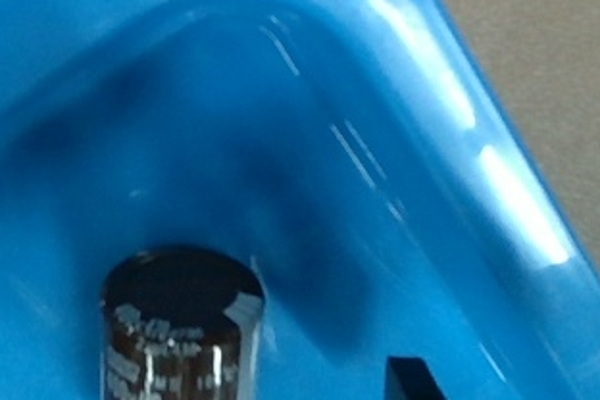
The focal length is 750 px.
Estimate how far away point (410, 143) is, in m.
0.12
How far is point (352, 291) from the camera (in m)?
0.15
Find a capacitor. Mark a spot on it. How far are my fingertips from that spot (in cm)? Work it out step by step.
Where the fingertips would meet: at (165, 397), depth ≈ 16.4 cm
Capacitor: at (181, 308), depth ≈ 13.0 cm
Forward = object depth - fingertip depth = 13.0 - 16.4 = -3.4 cm
Right of the fingertips ≈ 0.5 cm
Down from the fingertips ≈ -2.9 cm
Total distance = sqrt(forward^2 + right^2 + down^2) = sqrt((-3.4)^2 + 0.5^2 + (-2.9)^2) = 4.5 cm
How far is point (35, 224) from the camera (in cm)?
14.5
